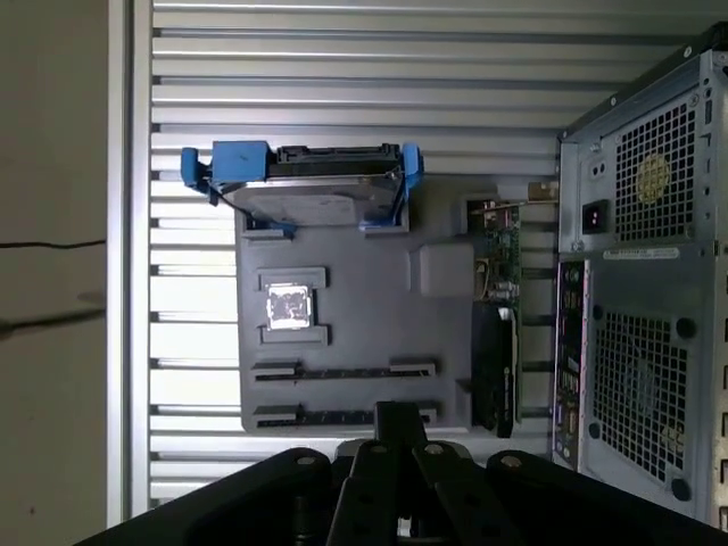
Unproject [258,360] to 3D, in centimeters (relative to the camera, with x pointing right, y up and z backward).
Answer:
(-8.7, -6.8, -36.9)

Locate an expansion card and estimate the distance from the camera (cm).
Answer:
(495, 331), 30.4 cm

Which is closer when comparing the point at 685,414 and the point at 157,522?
the point at 157,522

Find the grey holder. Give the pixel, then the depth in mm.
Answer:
[364, 297], 369 mm

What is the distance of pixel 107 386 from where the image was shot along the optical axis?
0.376 metres

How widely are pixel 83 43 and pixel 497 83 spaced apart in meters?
1.235

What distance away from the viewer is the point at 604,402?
296 mm

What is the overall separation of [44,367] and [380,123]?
4.125 feet

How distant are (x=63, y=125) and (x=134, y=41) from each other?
1011 millimetres

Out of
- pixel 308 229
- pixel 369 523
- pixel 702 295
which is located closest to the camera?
pixel 369 523

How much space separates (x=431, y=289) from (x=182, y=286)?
0.236 meters

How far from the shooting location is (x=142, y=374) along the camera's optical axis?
378 mm

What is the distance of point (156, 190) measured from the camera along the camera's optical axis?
0.375 m

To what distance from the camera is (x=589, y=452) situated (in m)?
0.312

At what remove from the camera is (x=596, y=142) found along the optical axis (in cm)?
33.7

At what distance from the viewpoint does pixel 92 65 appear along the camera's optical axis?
1.159 m

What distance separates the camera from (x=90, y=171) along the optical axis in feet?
3.833

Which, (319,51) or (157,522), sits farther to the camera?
(319,51)

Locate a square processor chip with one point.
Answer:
[288, 308]

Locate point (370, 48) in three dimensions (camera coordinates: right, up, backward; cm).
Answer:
(0.5, 19.1, -37.3)
